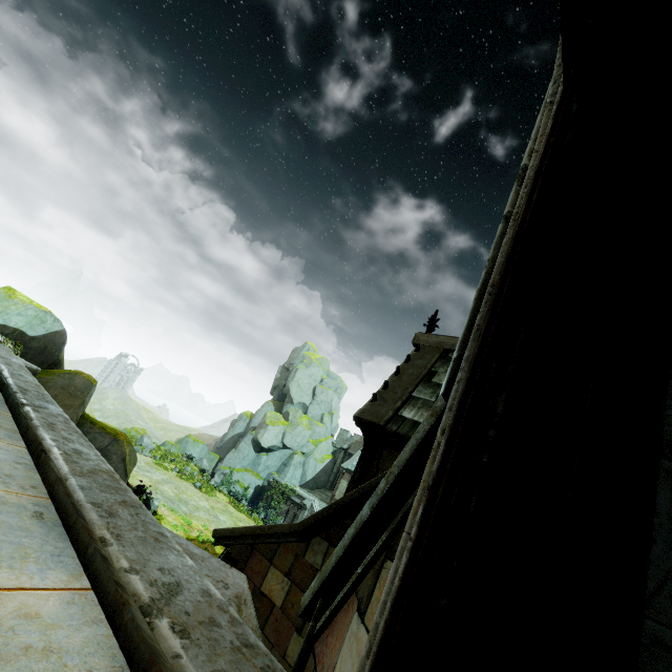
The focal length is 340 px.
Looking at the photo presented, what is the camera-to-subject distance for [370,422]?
7148 mm

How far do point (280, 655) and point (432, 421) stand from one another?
19.8 feet

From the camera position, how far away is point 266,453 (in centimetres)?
3756

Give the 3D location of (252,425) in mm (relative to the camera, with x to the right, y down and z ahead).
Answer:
(-10512, 11305, 42312)

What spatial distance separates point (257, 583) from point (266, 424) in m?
31.9

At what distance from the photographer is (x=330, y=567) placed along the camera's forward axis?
2131 mm

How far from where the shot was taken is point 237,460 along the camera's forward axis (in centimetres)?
3597

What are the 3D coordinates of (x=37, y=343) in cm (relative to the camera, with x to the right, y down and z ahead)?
(-1193, 31, 1342)

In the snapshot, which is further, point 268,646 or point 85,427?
point 85,427

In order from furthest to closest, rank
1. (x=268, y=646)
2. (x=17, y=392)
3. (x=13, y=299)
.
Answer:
(x=13, y=299) → (x=268, y=646) → (x=17, y=392)

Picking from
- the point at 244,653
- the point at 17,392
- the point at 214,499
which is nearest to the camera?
the point at 244,653

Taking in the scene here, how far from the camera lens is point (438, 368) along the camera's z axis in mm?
8375

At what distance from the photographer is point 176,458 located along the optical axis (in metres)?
32.7

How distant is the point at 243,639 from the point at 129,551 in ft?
3.13

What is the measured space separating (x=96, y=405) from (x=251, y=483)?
158ft

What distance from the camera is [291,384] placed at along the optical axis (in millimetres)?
42969

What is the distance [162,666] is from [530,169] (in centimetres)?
270

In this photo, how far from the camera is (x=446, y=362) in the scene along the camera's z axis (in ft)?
27.8

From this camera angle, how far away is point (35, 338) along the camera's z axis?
1330 centimetres

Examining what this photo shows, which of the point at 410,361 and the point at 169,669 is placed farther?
the point at 410,361

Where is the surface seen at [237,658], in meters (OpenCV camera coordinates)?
(-0.51, 1.68, 1.75)

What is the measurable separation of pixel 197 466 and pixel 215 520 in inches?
451

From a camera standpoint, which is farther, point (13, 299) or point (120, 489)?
point (13, 299)
